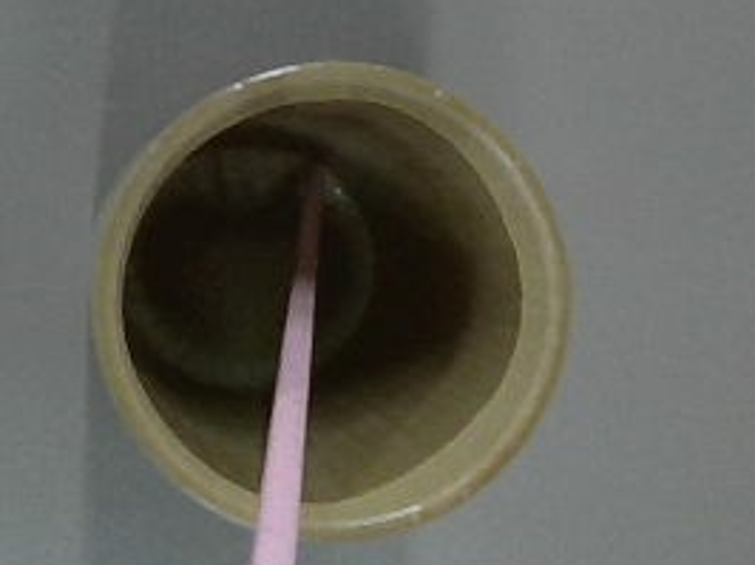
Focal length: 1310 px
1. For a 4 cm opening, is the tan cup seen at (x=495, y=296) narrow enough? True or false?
false
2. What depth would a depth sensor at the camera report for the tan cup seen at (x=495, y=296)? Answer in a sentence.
As far as I can tell, the tan cup seen at (x=495, y=296) is 24.3 cm from the camera.
